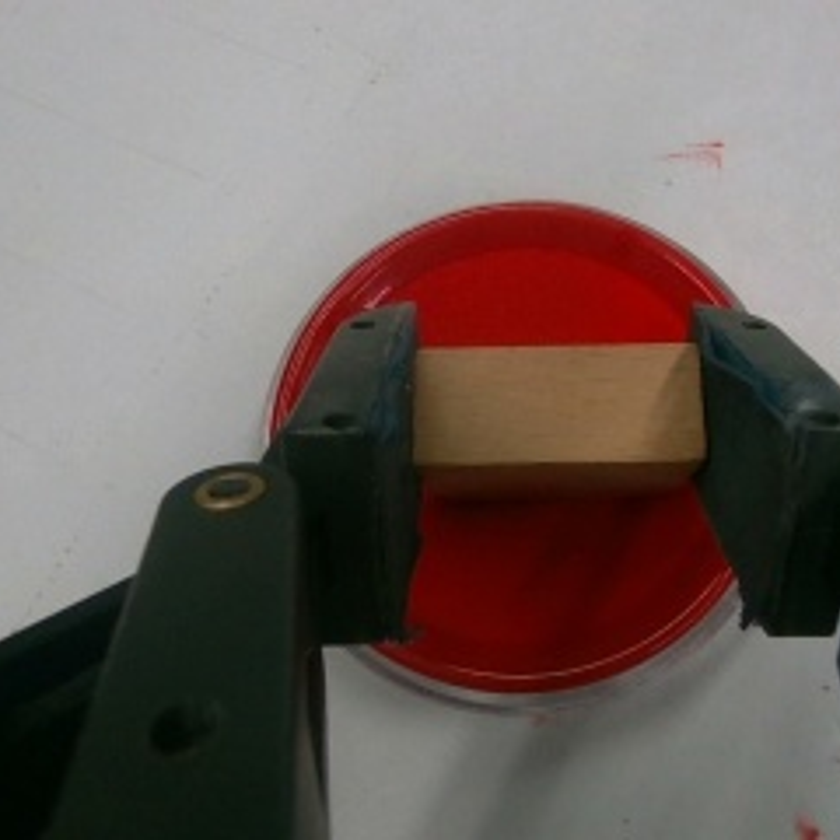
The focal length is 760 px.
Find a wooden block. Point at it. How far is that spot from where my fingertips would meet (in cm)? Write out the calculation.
Where the fingertips would meet: pixel (548, 387), depth ~ 10.8 cm
Wooden block: pixel (547, 421), depth ~ 8.7 cm
Forward = object depth - fingertip depth = 8.7 - 10.8 = -2.1 cm
Right of the fingertips ~ -0.1 cm
Down from the fingertips ~ 0.5 cm
Straight-line distance = sqrt(forward**2 + right**2 + down**2) = sqrt((-2.1)**2 + (-0.1)**2 + 0.5**2) = 2.2 cm
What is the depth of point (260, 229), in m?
0.14
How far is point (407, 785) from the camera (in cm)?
11.4
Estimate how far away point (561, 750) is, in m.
0.11
